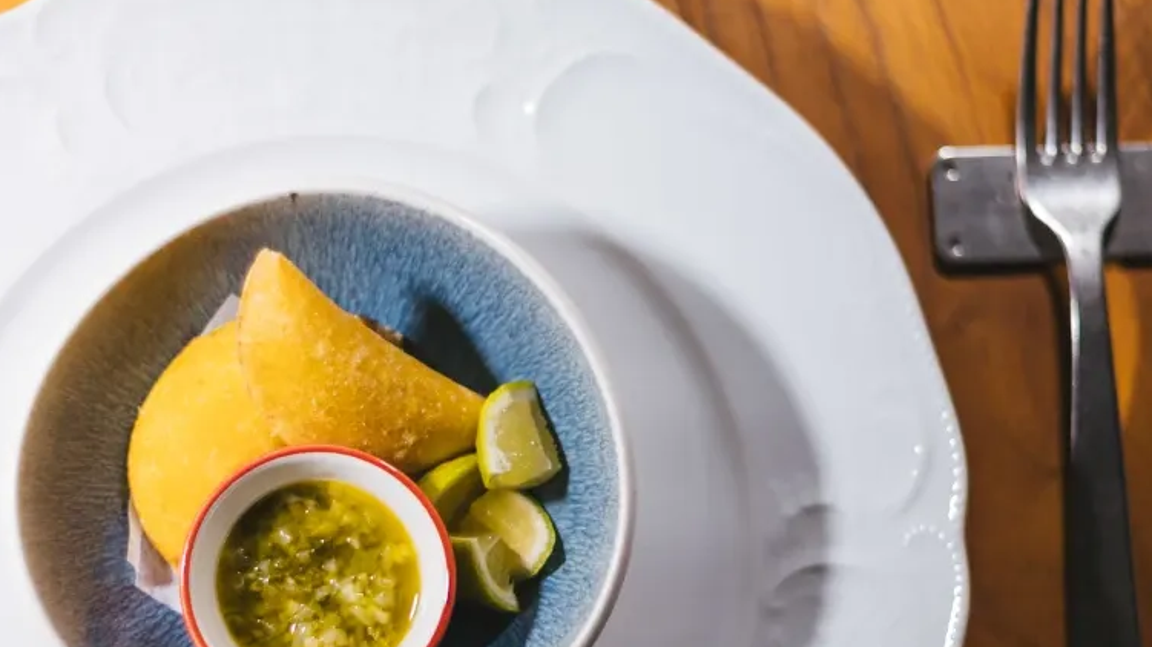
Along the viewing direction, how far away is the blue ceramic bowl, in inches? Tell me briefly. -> Looks like 19.5 inches.
